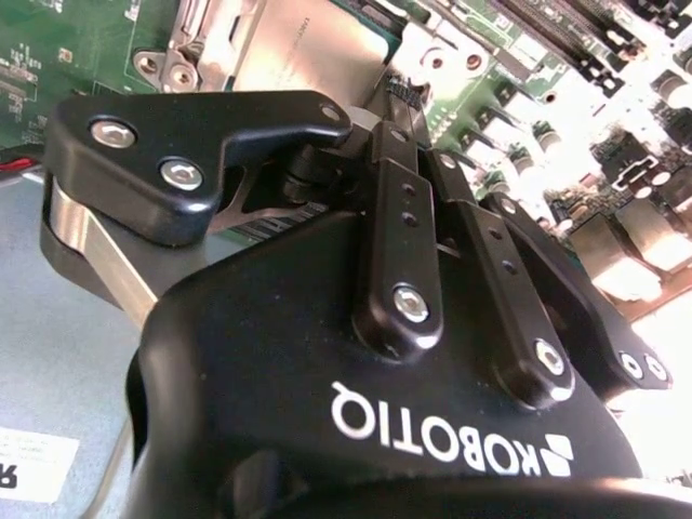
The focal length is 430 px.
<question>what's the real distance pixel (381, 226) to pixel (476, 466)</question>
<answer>~4.1cm</answer>
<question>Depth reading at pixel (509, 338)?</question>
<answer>~6.9cm</answer>
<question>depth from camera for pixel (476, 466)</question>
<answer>~5.5cm</answer>
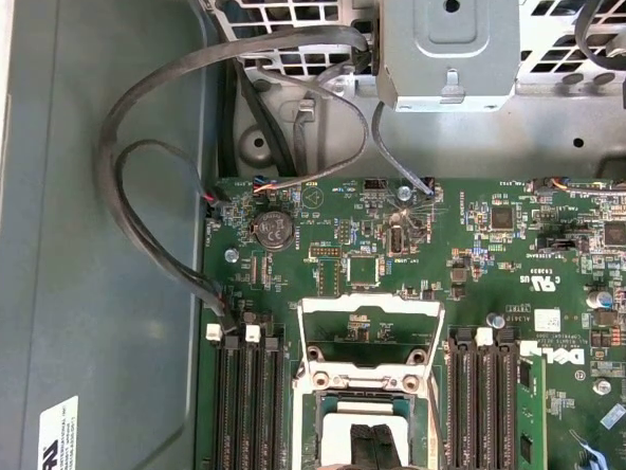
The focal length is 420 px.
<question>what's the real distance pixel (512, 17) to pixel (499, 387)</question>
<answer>~16.8cm</answer>
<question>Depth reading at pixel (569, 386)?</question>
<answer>~21.1cm</answer>
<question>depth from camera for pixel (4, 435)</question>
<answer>~10.4cm</answer>
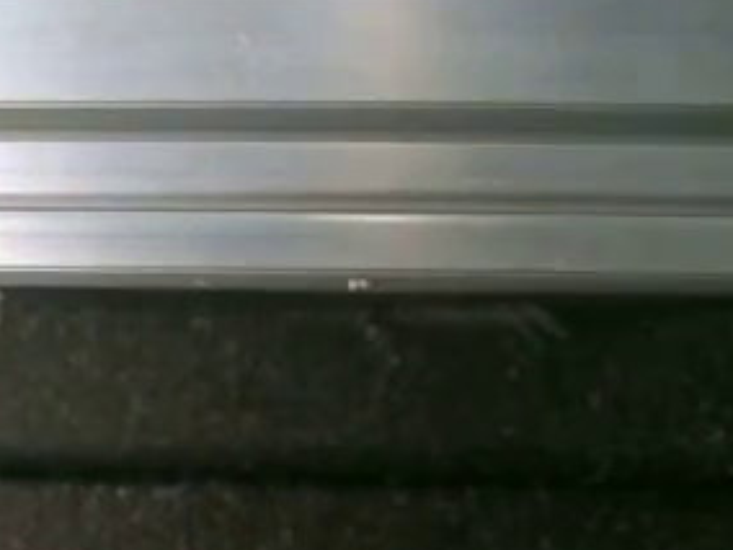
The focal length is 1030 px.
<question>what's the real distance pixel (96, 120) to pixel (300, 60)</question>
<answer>~4.9cm</answer>
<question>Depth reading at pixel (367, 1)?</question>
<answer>~24.8cm</answer>
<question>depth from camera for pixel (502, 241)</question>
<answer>~23.4cm</answer>
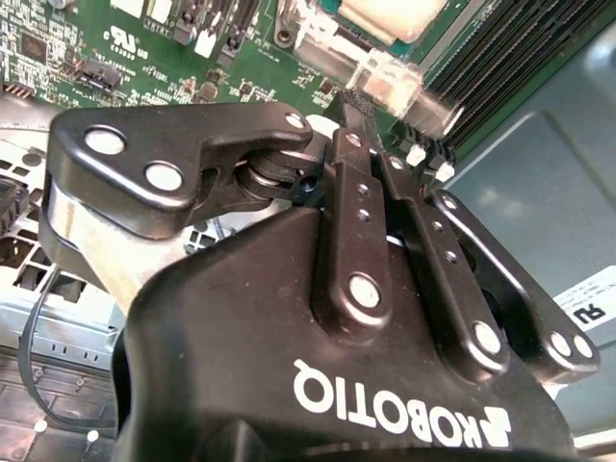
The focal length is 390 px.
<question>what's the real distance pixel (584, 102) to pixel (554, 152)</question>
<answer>~2.3cm</answer>
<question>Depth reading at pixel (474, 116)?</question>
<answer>~19.6cm</answer>
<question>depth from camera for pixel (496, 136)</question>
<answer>~20.1cm</answer>
